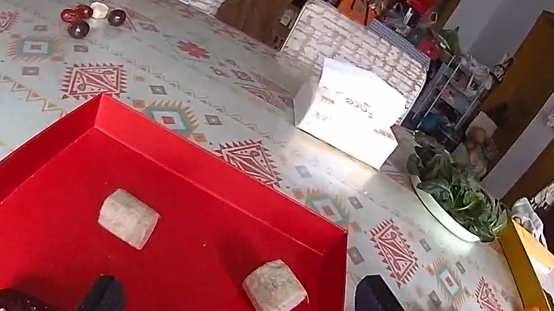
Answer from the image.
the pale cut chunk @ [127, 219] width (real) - 35 millimeters.
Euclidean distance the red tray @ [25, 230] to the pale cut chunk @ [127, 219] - 68 millimeters.
